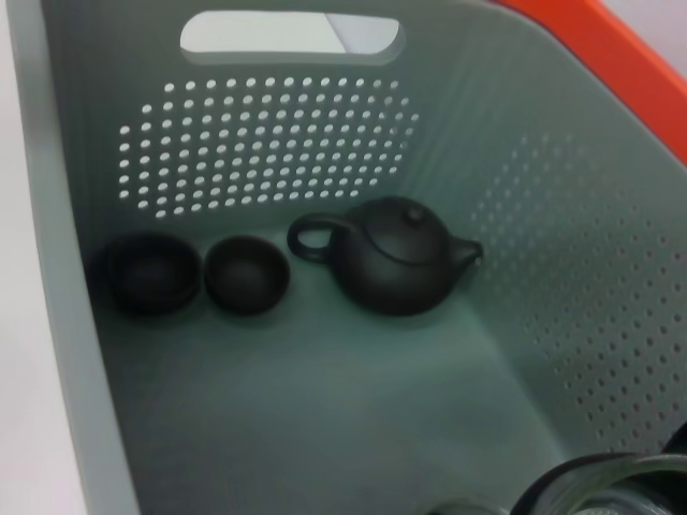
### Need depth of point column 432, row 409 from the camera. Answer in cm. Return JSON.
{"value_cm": 36.5}

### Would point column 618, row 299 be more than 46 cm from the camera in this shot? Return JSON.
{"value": false}

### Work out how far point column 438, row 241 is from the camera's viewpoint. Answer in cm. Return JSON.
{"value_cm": 38.5}

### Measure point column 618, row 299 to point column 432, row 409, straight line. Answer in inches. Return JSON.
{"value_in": 4.6}

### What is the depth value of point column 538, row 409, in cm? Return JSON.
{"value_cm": 38.1}

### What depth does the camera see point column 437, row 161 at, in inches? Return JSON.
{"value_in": 15.7}

